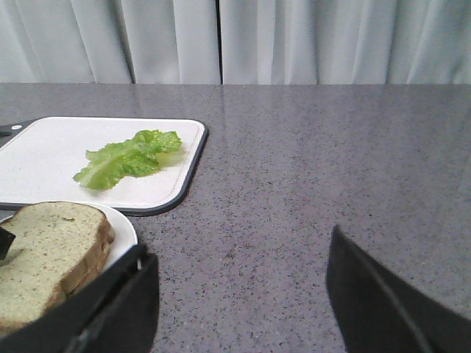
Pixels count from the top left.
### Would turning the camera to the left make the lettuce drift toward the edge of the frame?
No.

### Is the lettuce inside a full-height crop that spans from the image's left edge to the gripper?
Yes.

